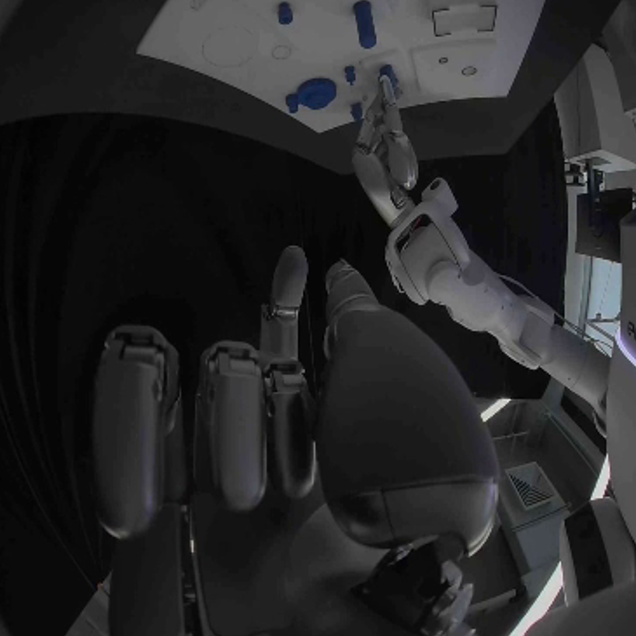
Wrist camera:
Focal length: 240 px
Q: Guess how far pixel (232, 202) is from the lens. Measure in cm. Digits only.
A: 42.3
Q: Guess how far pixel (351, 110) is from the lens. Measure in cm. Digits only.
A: 36.3
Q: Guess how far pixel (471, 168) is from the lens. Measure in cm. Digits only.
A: 68.4
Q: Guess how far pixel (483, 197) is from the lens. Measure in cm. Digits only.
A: 70.7
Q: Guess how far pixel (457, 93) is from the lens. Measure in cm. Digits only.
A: 29.1
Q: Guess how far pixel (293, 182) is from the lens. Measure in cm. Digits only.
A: 58.4
